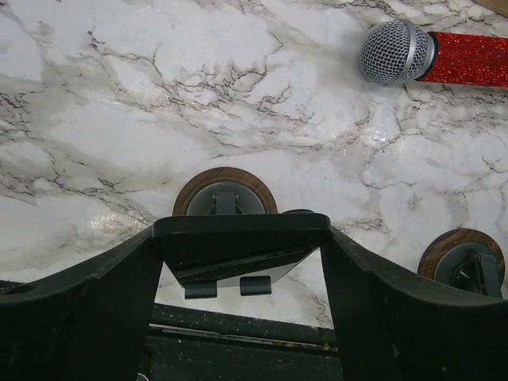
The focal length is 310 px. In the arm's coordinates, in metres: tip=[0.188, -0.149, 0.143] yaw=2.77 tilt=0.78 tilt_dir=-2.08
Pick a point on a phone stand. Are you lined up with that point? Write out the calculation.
Phone stand: pixel (226, 198)
Where the gripper would land, going straight down: (242, 233)
Error right in the image: about -0.004 m
Error up in the image: about 0.004 m
Image right, in the arm's axes = (cos(yaw), sin(yaw)) = (cos(2.77), sin(2.77)) = (-0.932, 0.363)
Image up, in the arm's axes = (-sin(yaw), cos(yaw)) = (-0.363, -0.932)
Move = error right * image right + error up * image up = -0.004 * (-0.932, 0.363) + 0.004 * (-0.363, -0.932) = (0.002, -0.005) m
Goal = tip + move = (0.188, -0.149) + (0.002, -0.005) = (0.190, -0.154) m
Length of the move = sqrt(0.002^2 + (-0.005)^2) = 0.005 m
Lined up (within 0.02 m)? 0.005 < 0.02, so yes
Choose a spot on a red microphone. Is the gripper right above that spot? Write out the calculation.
Red microphone: pixel (413, 54)
Where the gripper would land, going straight down: (242, 233)
Error right in the image: about 0.136 m
Error up in the image: about 0.113 m
Image right, in the arm's axes = (cos(yaw), sin(yaw)) = (cos(2.77), sin(2.77)) = (-0.932, 0.363)
Image up, in the arm's axes = (-sin(yaw), cos(yaw)) = (-0.363, -0.932)
Move = error right * image right + error up * image up = 0.136 * (-0.932, 0.363) + 0.113 * (-0.363, -0.932) = (-0.168, -0.056) m
Goal = tip + move = (0.188, -0.149) + (-0.168, -0.056) = (0.020, -0.205) m
Length of the move = sqrt((-0.168)^2 + (-0.056)^2) = 0.177 m
Lined up (within 0.02 m)? 0.177 >= 0.02, so no
